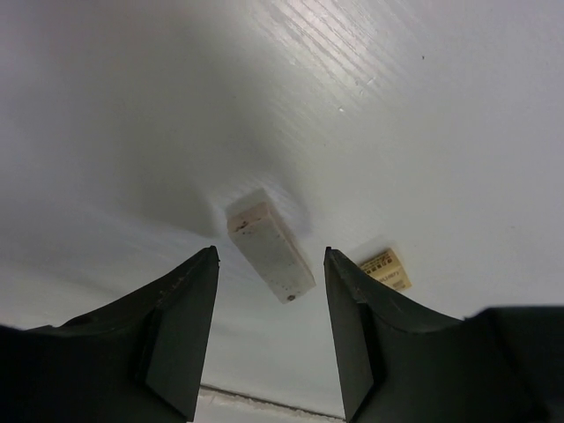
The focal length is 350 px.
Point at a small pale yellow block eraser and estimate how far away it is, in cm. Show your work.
Position in the image: (259, 233)
Edges: (253, 265), (291, 239)
Size in pixels = sqrt((291 - 253)^2 + (265 - 239)^2) = 46 px
True size: about 2.2 cm
Depth = focal length * true size / size in pixels = 350 * 2.2 / 46 = 16.7 cm
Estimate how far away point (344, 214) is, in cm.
16.7
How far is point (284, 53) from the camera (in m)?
0.12
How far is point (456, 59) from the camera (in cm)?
13.5
